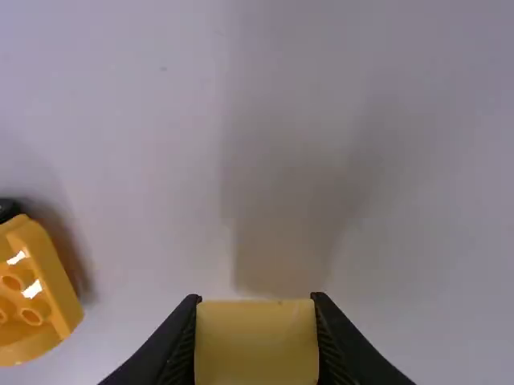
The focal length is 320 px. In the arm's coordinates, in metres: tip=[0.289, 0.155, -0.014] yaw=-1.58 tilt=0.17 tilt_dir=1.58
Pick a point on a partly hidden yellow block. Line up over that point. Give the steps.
Partly hidden yellow block: at (255, 345)
Spot straight below the gripper: (260, 311)
Error right in the image ≈ 0.002 m
Error up in the image ≈ 0.004 m
Image right, in the arm's axes = (cos(yaw), sin(yaw)) = (cos(-1.58), sin(-1.58)) = (-0.009, -1.000)
Image up, in the arm's axes = (-sin(yaw), cos(yaw)) = (1.000, -0.009)
Move = error right × image right + error up × image up = 0.002 × (-0.009, -1.000) + 0.004 × (1.000, -0.009) = (0.004, -0.002) m
New position = tip + move = (0.289, 0.155) + (0.004, -0.002) = (0.293, 0.153) m
Length of the move = √(0.004² + (-0.002)²) = 0.004 m
Lined up before moving (within 0.02 m)? 0.004 < 0.02, so yes
